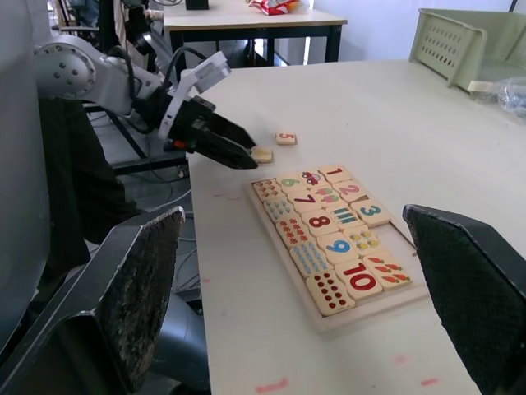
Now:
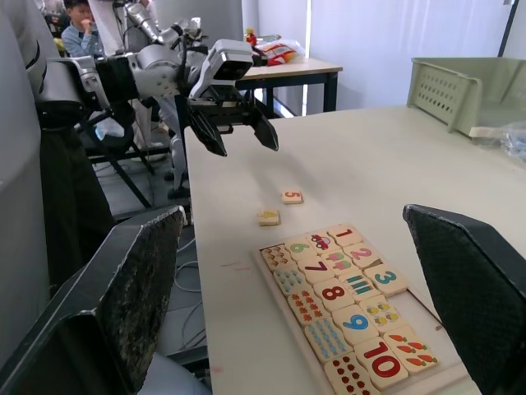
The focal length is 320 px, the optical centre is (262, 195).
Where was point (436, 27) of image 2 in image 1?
out of view
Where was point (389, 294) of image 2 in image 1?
[372, 224]
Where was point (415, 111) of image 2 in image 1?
[417, 65]
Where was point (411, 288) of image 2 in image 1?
[393, 220]
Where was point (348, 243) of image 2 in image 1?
[338, 180]
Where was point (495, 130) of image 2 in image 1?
[493, 84]
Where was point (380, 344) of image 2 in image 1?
[360, 264]
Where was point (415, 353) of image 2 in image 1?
[390, 272]
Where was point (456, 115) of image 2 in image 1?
[457, 69]
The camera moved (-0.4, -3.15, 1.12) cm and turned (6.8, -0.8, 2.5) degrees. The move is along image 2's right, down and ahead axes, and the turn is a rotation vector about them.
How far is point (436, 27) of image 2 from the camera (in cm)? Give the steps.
Match in image 1: out of view, so can't triangulate
Depth ≈ 106.4 cm
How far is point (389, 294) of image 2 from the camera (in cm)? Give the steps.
Match in image 1: (372, 224)
Lens distortion: small
With the camera's turn undone = (372, 224) rotated by (-6.8, 0.8, -2.5) degrees = (381, 258)
Shift in y = 258 - 294 = -36 px
Pixels from centre = 258 - 195 = 63 px
Depth = (focal length · move down - pixels from centre · move ahead) / shift = (320 · (-3.15) - 63 · 1.12) / (-36) = (-1008 - 70.56) / (-36) = -1078.56 / (-36) = 30.0 cm
